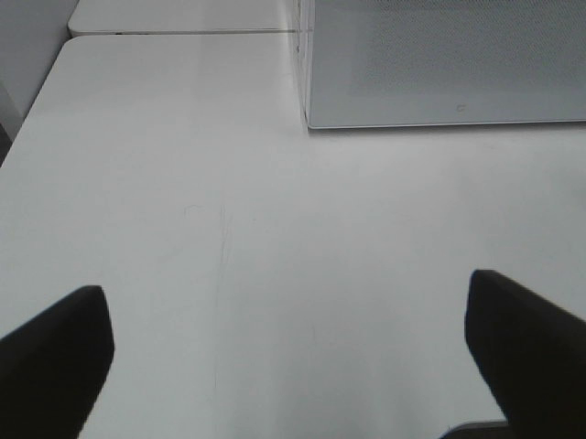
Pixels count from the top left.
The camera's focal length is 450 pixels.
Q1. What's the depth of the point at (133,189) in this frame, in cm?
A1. about 48.5 centimeters

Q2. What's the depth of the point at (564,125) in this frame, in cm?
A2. about 54.3 centimeters

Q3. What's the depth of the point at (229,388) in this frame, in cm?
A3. about 35.1 centimeters

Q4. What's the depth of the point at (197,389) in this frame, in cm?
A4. about 35.0 centimeters

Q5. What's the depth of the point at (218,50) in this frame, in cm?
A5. about 65.9 centimeters

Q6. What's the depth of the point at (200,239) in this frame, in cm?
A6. about 44.2 centimeters

